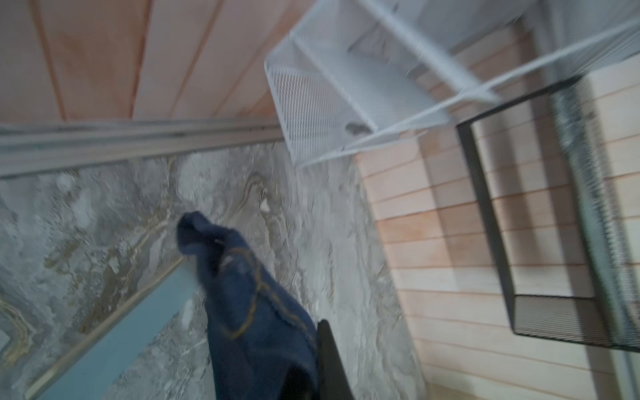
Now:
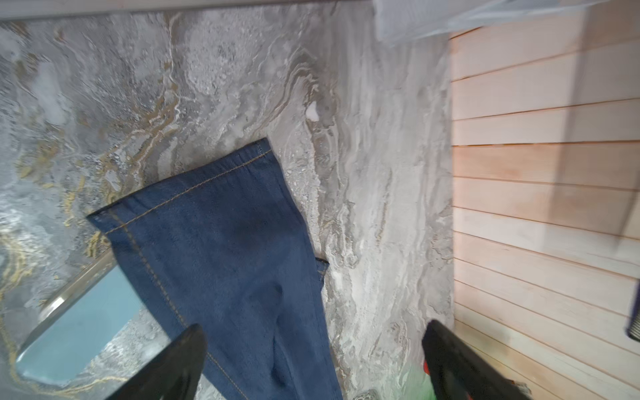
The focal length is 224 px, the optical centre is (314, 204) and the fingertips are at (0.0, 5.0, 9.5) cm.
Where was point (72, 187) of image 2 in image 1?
[82, 272]
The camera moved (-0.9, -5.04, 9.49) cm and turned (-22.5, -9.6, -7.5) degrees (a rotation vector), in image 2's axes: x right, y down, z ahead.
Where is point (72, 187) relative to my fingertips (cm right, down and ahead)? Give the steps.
Match in image 1: (82, 272)
Lens distortion: small
Without the rotation = (82, 272) rotated by (22.5, 9.6, 7.5) degrees = (151, 155)
Parallax in x = 151 - 72 = 79 px
Pixels from centre = 151 - 314 = -163 px
Depth = (focal length * move right - pixels from centre * move ahead) / parallax = (224 * (-0.9) - (-163) * 9.49) / 79 = (-201.6 - (-1546.87)) / 79 = 1345.27 / 79 = 17.0 cm
Right of the camera = (x - centre x) * depth / focal length = (72 - 314) * 17.0 / 224 = -18.4 cm
Down from the camera = (y - centre y) * depth / focal length = (187 - 204) * 17.0 / 224 = -1.3 cm
From the fingertips = (right, down, depth) - fingertips = (-18.4, -1.3, 17.0) - (0.0, 5.0, 9.5) = (-18.4, -6.3, 7.5) cm
Between the fingers? no
